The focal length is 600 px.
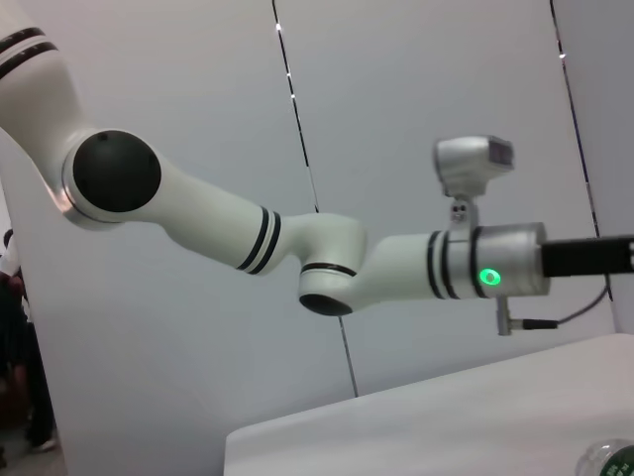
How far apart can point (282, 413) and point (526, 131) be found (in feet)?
1.77

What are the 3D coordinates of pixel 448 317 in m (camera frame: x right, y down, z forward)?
(0.182, 0.114, 0.876)

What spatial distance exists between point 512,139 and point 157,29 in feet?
1.73

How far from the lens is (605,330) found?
35.42 inches

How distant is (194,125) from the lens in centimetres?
83.7

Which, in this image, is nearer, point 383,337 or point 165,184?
point 165,184

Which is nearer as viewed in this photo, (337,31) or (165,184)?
(165,184)

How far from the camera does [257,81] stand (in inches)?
33.25

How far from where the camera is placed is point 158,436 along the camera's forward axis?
835mm

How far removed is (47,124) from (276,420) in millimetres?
505

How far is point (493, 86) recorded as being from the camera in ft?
2.88

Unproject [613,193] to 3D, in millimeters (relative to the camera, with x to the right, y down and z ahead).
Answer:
(407, -64, 850)

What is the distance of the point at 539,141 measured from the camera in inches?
34.86

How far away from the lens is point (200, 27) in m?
0.84

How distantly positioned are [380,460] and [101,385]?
16.64 inches

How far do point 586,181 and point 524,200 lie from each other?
98 mm

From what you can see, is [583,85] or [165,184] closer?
[165,184]

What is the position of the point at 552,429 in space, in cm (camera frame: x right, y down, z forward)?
(22.5, 18.8, 59.6)

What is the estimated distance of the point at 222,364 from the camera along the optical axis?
843 millimetres

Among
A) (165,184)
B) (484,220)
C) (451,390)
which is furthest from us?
(484,220)

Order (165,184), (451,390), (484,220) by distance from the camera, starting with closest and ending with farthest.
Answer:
(165,184) → (451,390) → (484,220)

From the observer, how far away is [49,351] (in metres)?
0.82

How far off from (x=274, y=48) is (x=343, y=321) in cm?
40.0
